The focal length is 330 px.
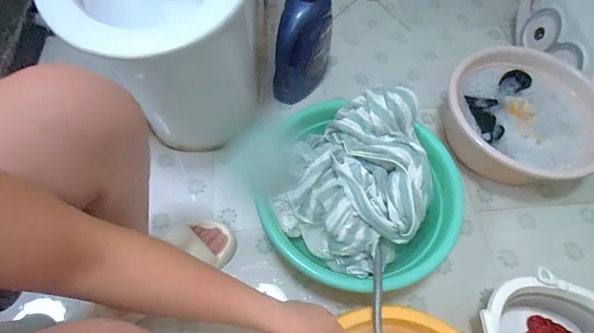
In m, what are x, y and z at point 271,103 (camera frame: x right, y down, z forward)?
(-0.069, -0.171, 0.899)

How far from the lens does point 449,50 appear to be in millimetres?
974

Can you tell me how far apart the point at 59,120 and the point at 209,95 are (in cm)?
47.6

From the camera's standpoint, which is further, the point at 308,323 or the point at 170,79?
the point at 170,79

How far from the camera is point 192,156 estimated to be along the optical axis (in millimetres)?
799

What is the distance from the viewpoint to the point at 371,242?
60.8cm

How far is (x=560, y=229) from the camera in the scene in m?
0.733

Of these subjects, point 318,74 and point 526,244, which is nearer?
point 526,244

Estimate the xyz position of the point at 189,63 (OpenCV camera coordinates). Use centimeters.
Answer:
(-22.1, -21.3, 68.9)

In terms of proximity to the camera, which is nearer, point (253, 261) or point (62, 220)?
point (62, 220)

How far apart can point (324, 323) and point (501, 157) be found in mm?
539

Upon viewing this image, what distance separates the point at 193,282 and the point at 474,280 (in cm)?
61.1

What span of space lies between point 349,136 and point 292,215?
19.3 centimetres

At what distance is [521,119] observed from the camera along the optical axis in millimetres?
775

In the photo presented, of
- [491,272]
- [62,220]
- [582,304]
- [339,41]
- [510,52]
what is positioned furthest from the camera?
[339,41]

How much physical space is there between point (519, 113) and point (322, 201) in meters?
0.531

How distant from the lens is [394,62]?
3.218ft

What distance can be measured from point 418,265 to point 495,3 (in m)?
0.982

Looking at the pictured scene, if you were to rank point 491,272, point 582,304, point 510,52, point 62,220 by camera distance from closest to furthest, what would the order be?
point 62,220 < point 582,304 < point 491,272 < point 510,52

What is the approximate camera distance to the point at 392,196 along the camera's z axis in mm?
597

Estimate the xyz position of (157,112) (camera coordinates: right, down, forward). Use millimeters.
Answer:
(-328, -128, 785)

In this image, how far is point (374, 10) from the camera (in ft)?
3.347

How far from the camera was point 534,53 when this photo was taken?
84.0cm
